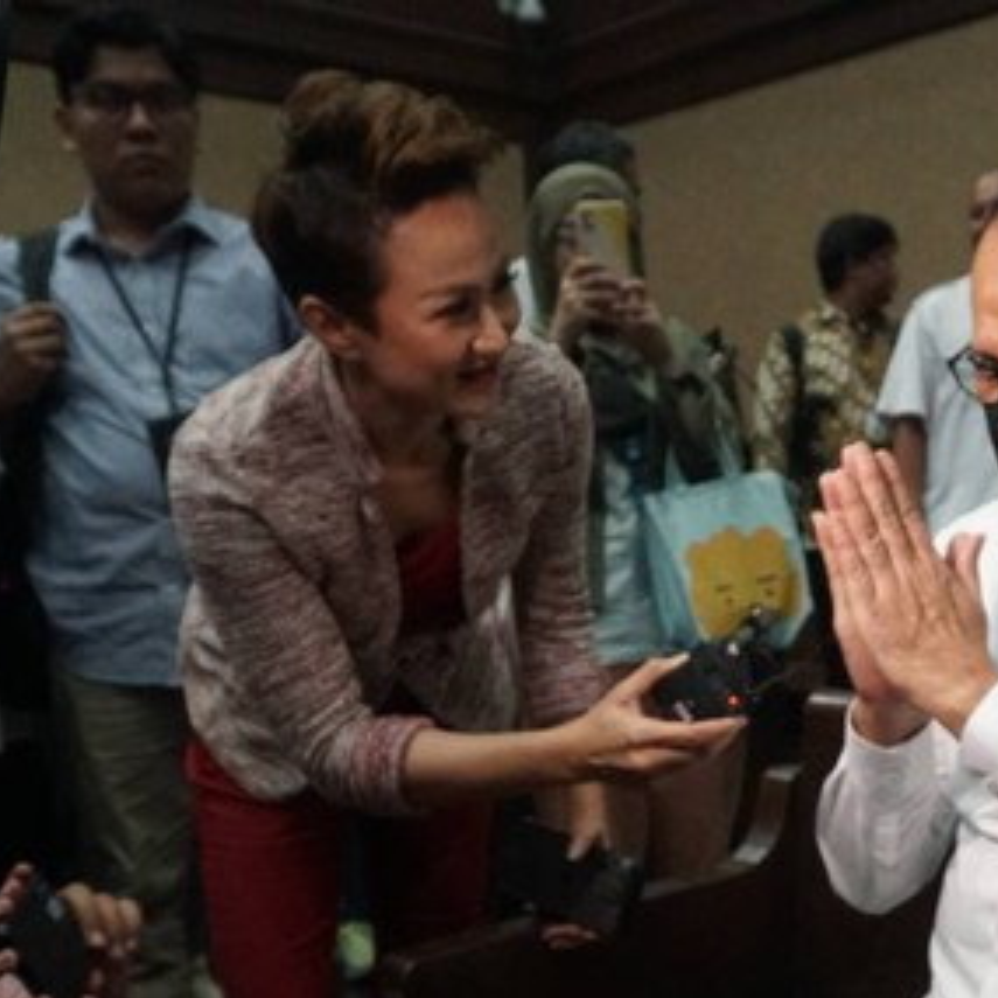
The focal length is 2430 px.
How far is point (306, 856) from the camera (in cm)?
238.3
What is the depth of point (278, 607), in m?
2.252
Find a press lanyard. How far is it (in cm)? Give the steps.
Position in the image: (141, 327)
Edge pixels: (110, 250), (173, 411)
Size in pixels = sqrt((173 - 110)^2 + (411 - 250)^2) = 173 px
Physical size: about 21.8 cm
Depth = focal length * physical size / size in pixels = 2430 * 21.8 / 173 = 306.2 cm
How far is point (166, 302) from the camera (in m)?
3.066
